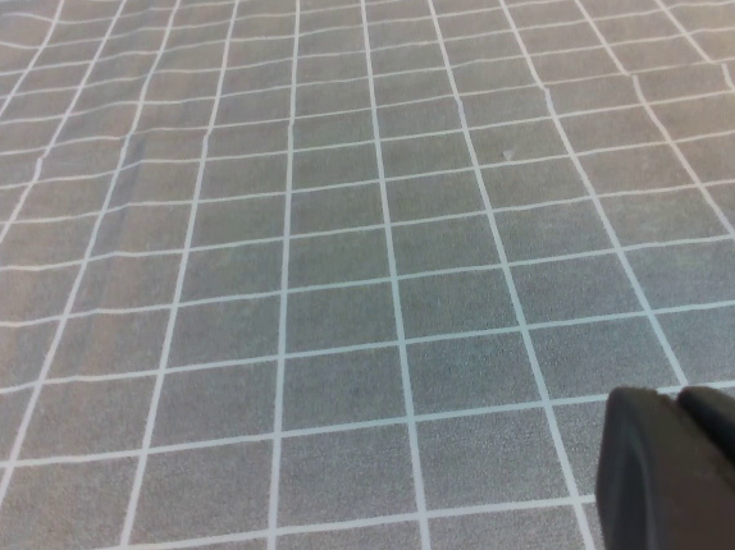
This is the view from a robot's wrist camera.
Estimate the camera's range to point (67, 500).
A) 26.8 cm
B) 41.0 cm
-> A
Please tell me whether point (611, 539) or point (410, 417) is farther from the camera.
A) point (611, 539)
B) point (410, 417)
-> B
distance camera point (647, 105)
A) 9.9 cm
B) 43.7 cm
C) 92.0 cm
D) 20.7 cm
-> B
Find the difference in distance from the camera, point (191, 21) versus point (444, 266).
A) 23.7 cm
B) 11.2 cm
-> A
Checking: how far is point (92, 145) from my camera right now?
A) 165.6 cm
B) 315.4 cm
C) 87.0 cm
D) 45.7 cm
-> D
Any idea how far point (410, 417) is from point (92, 145)?
A) 27.9 cm
B) 19.5 cm
-> A
